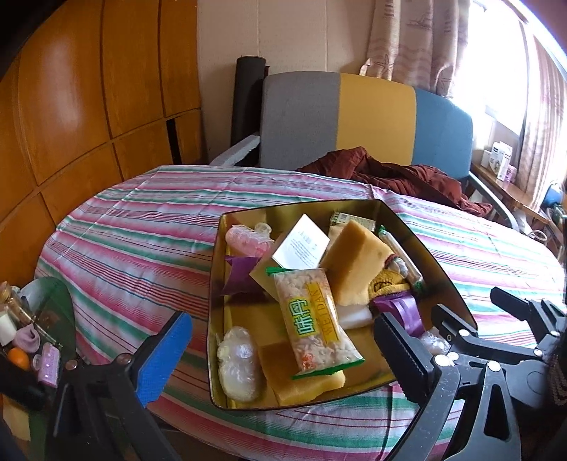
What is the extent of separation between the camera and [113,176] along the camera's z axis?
2.255ft

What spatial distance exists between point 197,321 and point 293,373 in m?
0.144

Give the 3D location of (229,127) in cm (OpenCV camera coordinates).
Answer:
(-35.0, -79.6, 126.0)

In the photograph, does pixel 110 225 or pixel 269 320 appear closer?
pixel 269 320

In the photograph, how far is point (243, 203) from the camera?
0.451m

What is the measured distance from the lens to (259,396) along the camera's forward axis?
16.4 centimetres

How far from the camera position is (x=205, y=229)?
0.387 meters

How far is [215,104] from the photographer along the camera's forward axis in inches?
45.83

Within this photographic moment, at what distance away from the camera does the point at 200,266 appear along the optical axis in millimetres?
318

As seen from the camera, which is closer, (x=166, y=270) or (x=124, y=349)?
(x=124, y=349)

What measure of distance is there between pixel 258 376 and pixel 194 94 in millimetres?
1510

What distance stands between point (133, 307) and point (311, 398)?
26.0 cm

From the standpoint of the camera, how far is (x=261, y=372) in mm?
170

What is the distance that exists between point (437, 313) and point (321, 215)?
0.259 m

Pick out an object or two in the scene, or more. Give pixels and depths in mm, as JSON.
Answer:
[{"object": "gold tin", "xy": [216, 284], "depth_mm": 241}]

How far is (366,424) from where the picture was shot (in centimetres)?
14.7

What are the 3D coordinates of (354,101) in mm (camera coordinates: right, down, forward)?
(338, -683, 810)

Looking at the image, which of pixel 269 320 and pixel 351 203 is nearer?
pixel 269 320
